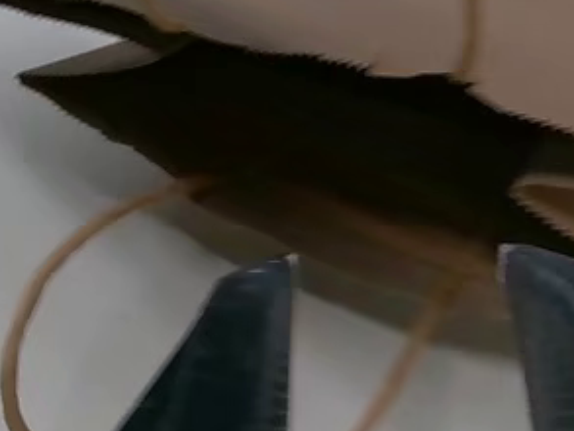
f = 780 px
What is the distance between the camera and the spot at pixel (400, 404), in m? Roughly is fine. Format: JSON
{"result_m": 0.20}
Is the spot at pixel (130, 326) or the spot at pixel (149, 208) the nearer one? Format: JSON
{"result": "spot at pixel (130, 326)"}
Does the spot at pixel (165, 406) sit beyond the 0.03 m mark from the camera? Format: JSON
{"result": true}
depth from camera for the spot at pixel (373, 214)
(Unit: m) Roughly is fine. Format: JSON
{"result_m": 0.22}
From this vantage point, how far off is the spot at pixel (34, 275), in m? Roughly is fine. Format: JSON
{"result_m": 0.23}
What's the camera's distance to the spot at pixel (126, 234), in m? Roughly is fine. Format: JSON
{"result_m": 0.24}
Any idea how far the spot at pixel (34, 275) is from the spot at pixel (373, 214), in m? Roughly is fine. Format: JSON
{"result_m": 0.10}
